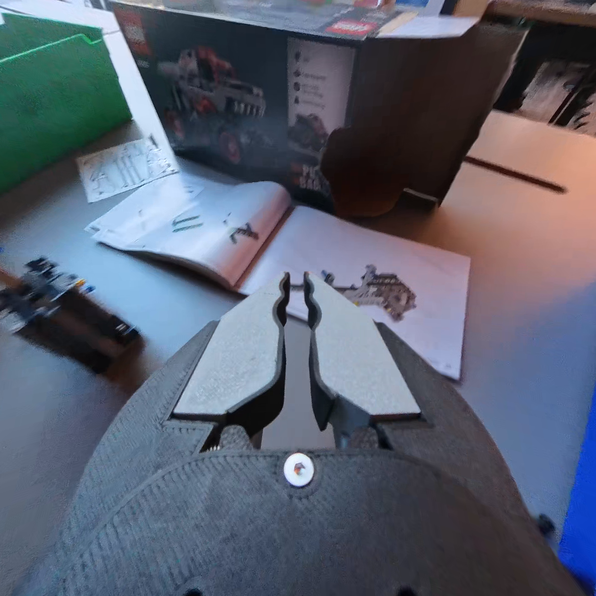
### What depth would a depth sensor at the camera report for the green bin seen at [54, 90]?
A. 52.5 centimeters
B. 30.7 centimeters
B.

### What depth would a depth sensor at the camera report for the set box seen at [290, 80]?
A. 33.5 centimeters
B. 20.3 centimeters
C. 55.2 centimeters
B.

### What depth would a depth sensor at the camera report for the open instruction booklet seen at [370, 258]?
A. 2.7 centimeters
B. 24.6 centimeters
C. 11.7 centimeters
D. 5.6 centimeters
B.

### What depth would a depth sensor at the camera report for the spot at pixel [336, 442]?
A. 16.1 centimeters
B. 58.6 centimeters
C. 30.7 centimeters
A.

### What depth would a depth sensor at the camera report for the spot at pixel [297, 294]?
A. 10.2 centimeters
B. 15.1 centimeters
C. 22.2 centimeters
C.

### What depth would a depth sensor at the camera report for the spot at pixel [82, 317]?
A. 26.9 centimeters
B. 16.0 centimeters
B.

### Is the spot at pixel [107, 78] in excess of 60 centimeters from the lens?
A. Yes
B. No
B.

